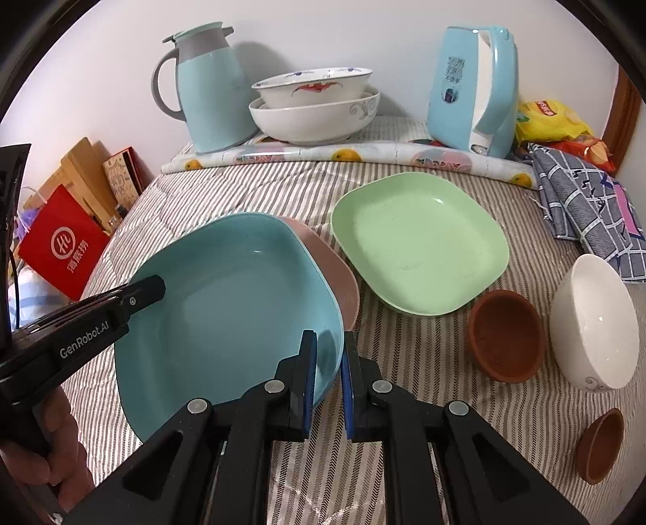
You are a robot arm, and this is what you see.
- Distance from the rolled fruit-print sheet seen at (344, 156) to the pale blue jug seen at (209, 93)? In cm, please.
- 24.3 cm
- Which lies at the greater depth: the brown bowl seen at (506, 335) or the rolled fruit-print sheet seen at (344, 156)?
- the rolled fruit-print sheet
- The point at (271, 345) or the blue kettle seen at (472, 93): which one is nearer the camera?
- the point at (271, 345)
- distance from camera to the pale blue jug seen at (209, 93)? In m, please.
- 0.274 m
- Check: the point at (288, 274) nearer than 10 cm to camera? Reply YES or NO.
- NO
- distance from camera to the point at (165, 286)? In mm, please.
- 157 mm
